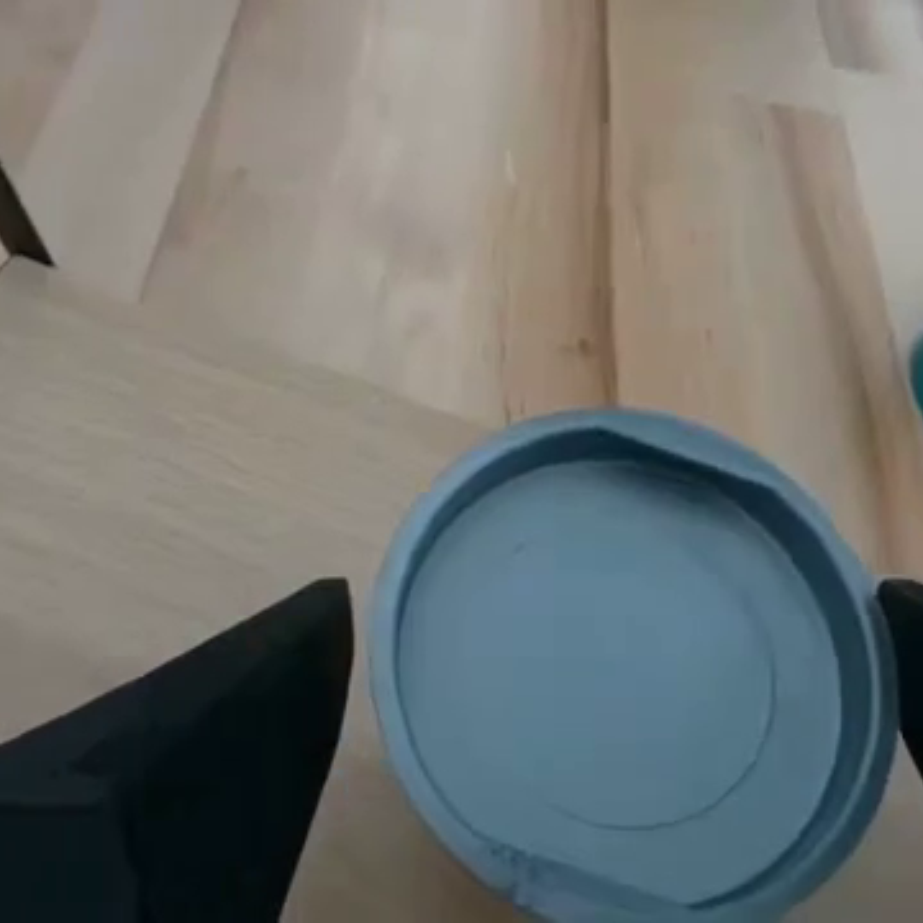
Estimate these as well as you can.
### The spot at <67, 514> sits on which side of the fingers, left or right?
left

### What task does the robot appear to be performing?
The robot appears to be grasping, or preparing to grasp, a round blue lid-like object.

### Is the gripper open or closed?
The gripper is open.

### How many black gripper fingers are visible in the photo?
Two gripper fingers.

